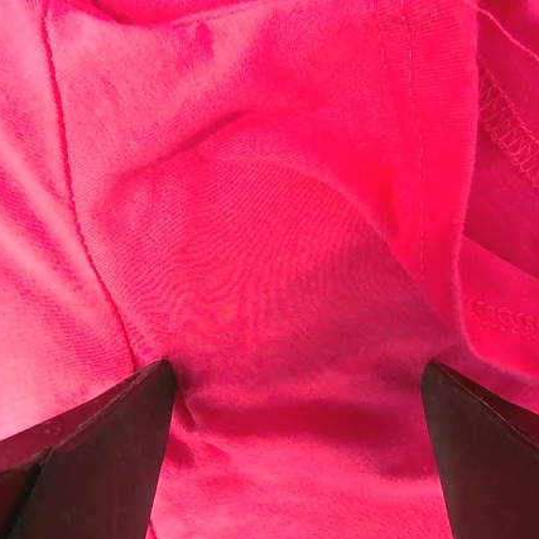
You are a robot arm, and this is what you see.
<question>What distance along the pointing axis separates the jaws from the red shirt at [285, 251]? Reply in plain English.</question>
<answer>The forward distance from the fingertips along the gripper's pointing direction to the red shirt at [285, 251] is 8 mm.</answer>
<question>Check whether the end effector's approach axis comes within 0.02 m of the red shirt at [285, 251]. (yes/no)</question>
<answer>no</answer>
